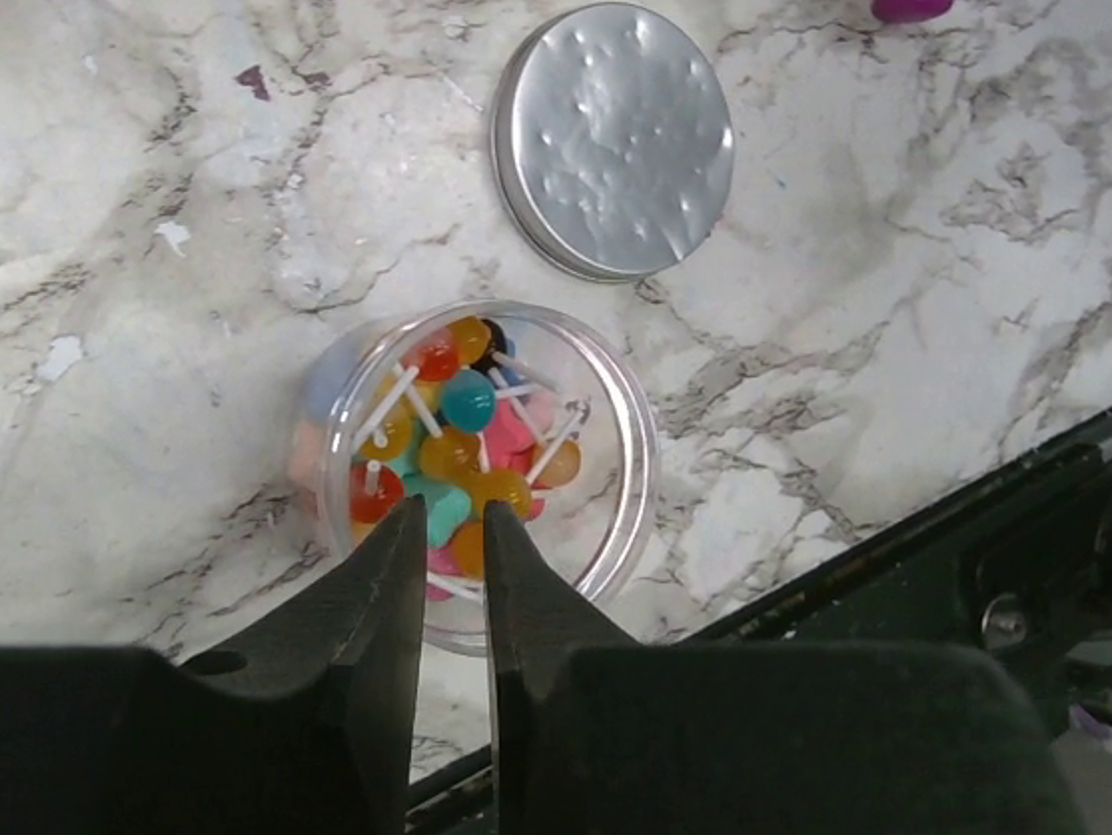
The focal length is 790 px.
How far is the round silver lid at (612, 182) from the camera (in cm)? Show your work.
True size ≈ 8.3 cm
Opposite edges: (612, 4), (612, 280)
Size in pixels = 280 - 4 = 276 px
Depth = focal length * true size / size in pixels = 790 * 8.3 / 276 = 23.8 cm
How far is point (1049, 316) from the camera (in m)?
0.35
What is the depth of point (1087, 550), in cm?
35.9
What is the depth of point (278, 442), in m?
0.22
